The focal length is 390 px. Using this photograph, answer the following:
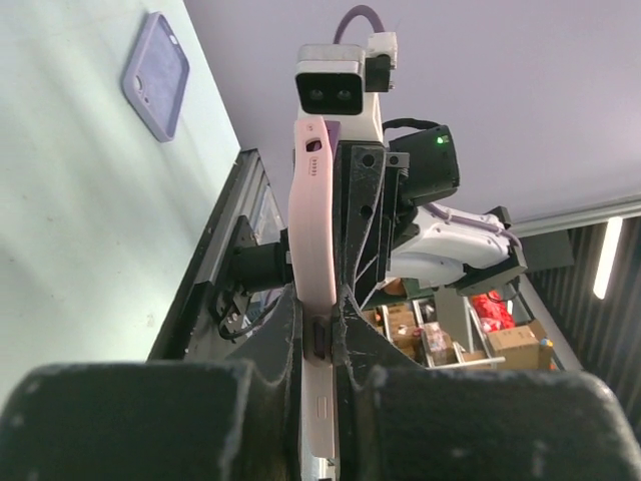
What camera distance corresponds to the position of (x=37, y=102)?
26.1 centimetres

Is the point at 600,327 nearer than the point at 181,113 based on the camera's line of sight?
No

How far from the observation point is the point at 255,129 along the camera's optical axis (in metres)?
0.730

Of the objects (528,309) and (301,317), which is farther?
(528,309)

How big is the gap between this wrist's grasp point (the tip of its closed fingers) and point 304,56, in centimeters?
15.7

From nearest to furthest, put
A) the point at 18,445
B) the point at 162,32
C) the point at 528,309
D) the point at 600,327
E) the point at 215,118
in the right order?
the point at 18,445
the point at 162,32
the point at 215,118
the point at 600,327
the point at 528,309

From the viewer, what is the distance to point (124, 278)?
315mm

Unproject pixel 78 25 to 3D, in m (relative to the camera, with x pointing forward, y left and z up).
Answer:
(0.318, 0.201, 0.179)

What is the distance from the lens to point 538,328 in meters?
4.313

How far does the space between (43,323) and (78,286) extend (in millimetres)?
37

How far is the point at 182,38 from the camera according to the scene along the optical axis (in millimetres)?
517

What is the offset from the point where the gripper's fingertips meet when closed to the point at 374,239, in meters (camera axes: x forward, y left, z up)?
(0.125, -0.037, 0.020)

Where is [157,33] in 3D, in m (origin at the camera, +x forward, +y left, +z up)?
(0.439, 0.188, 0.238)

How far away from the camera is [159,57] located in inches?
17.07

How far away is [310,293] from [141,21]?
44.2cm

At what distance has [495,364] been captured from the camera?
4115 millimetres

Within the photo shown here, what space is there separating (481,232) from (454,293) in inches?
26.18

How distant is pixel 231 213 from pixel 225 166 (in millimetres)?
75

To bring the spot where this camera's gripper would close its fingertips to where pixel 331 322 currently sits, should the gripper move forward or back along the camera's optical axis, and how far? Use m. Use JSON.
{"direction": "back", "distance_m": 0.027}

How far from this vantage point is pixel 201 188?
1.614ft

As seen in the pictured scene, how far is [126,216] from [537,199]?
2.619 feet

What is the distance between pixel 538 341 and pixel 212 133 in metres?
4.511

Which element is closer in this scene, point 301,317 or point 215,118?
point 301,317

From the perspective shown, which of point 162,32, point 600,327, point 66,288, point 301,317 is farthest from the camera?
point 600,327

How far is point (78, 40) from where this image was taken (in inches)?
12.37

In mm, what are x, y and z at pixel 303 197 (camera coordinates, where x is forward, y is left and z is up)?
(109, 6, 13)

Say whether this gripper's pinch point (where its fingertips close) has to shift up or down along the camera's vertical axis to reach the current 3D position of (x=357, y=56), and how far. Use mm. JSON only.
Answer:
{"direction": "up", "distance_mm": 128}
